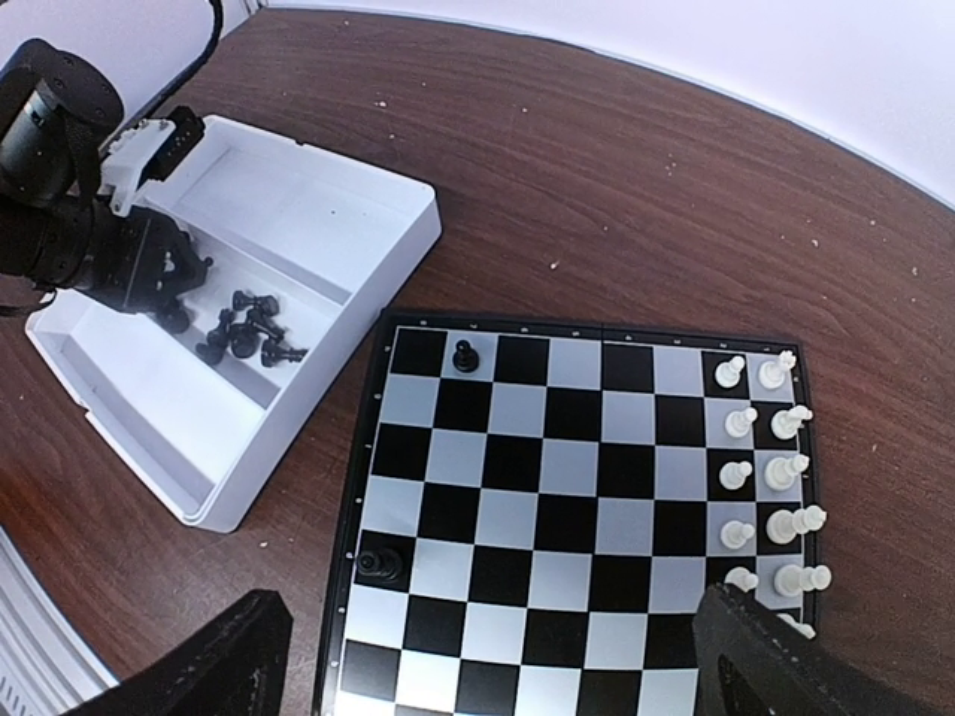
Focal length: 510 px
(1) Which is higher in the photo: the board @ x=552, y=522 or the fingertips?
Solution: In the photo, the board @ x=552, y=522 appears higher than the fingertips.
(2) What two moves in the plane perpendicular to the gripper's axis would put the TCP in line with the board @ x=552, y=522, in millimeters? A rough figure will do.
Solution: It's 34 millimetres right and 100 millimetres down in the gripper's frame.
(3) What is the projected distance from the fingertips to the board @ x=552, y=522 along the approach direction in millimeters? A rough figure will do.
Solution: Estimated 140 millimetres.
